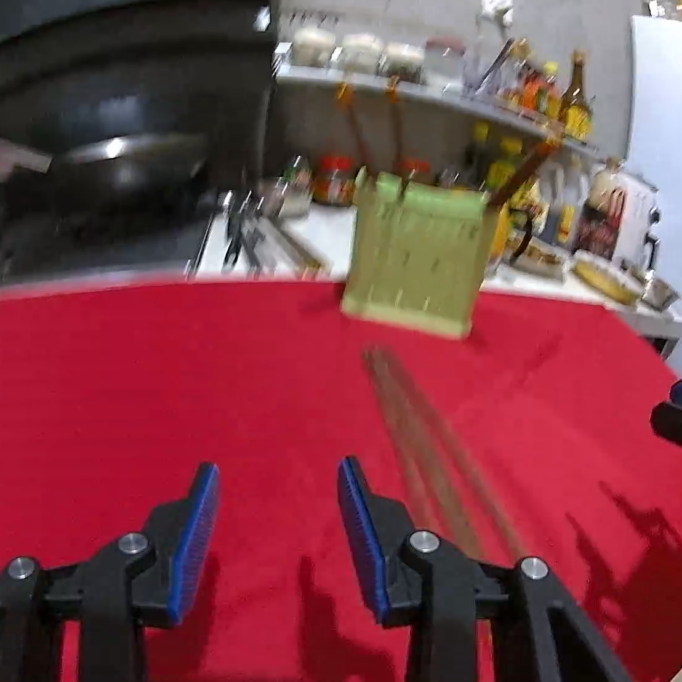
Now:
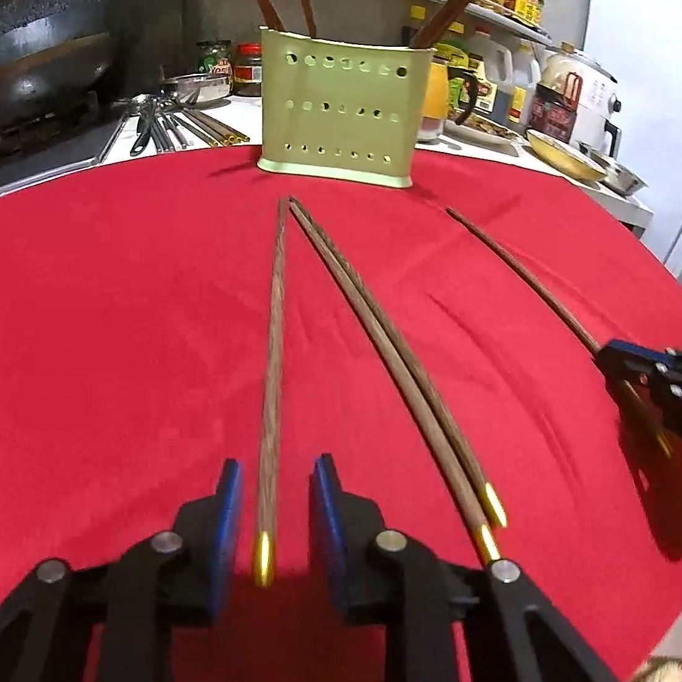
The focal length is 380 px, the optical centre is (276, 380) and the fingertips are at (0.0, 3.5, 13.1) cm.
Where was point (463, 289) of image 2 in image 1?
[509, 439]
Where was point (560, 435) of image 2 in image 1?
[581, 568]
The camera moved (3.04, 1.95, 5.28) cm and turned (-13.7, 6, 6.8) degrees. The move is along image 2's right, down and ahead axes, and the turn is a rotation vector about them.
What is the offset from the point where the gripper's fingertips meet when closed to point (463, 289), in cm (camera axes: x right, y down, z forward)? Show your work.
Same point in image 1: (509, 439)
Lens distortion: too large to triangulate
Estimated depth ≈ 20.3 cm
Right of the camera ≈ 11.2 cm
Down from the camera ≈ -5.4 cm
Offset = (right, down, depth) − fingertips = (11.2, -5.4, 20.3) − (0.0, 3.5, 13.1) = (11.2, -8.9, 7.2) cm
Between the fingers? no
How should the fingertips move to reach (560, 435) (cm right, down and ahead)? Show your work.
Same point in image 1: (581, 568)
Lens distortion: too large to triangulate
Estimated depth ≈ 14.2 cm
Right of the camera ≈ 13.5 cm
Down from the camera ≈ 2.6 cm
Offset = (right, down, depth) − fingertips = (13.5, 2.6, 14.2) − (0.0, 3.5, 13.1) = (13.5, -0.9, 1.1) cm
Between the fingers? no
